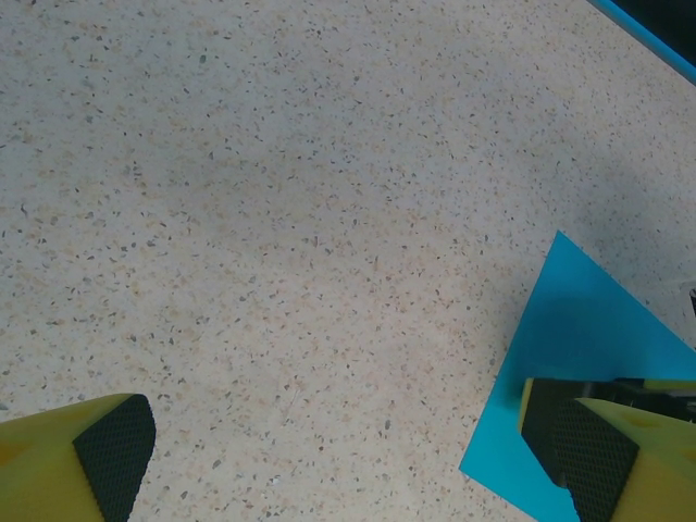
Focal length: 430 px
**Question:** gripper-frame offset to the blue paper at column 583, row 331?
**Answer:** 17.2 cm right, then 11.8 cm down, then 19.3 cm forward

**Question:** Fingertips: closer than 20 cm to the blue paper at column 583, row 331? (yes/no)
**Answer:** no

